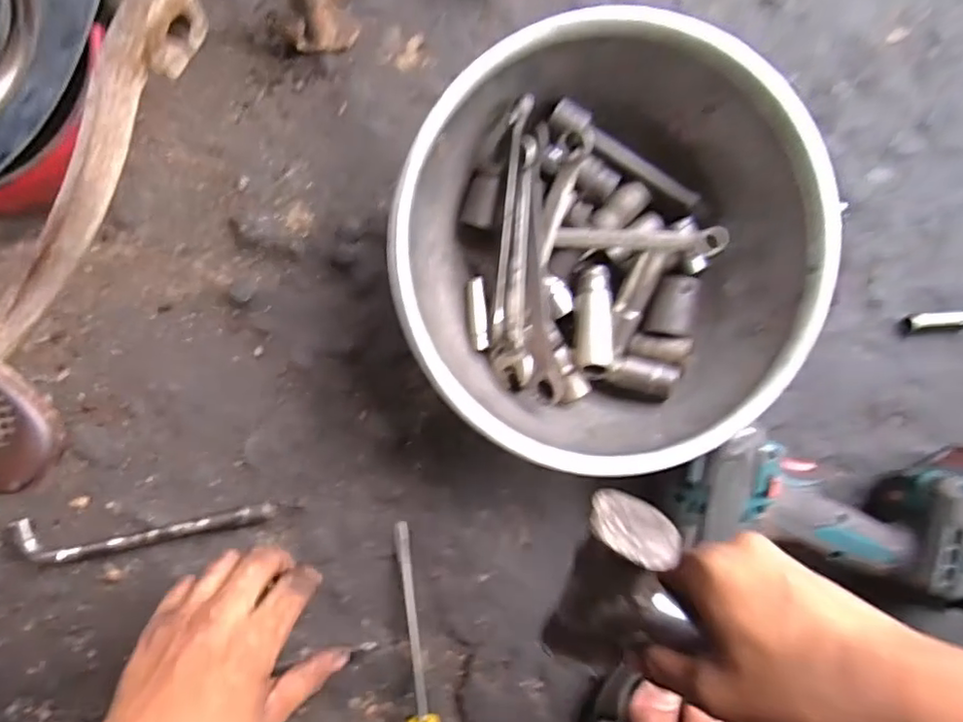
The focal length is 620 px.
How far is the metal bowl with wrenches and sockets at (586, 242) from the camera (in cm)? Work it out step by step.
Edges: (613, 4), (613, 480)
Real span ≈ 31.4 cm
Span in the image = 480 − 4 = 476 px
Distance = focal length × real span ÷ span in the image = 620 × 31.4 ÷ 476 = 40.9 cm
